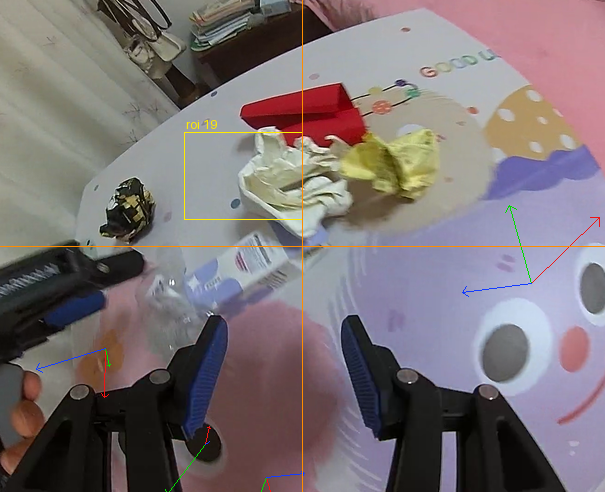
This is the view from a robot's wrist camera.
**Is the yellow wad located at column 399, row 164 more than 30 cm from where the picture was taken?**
nope

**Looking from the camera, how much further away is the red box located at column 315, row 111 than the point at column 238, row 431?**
about 3.0 cm

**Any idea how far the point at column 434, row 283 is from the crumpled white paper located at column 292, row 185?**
about 11.3 cm

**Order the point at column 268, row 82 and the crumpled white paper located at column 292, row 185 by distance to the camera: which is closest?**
the crumpled white paper located at column 292, row 185

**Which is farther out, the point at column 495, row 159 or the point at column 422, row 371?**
the point at column 495, row 159

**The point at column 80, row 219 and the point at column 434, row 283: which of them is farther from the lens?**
the point at column 80, row 219

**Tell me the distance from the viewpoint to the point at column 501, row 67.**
about 20.9 cm

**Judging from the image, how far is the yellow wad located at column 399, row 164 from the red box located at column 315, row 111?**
about 9.4 cm

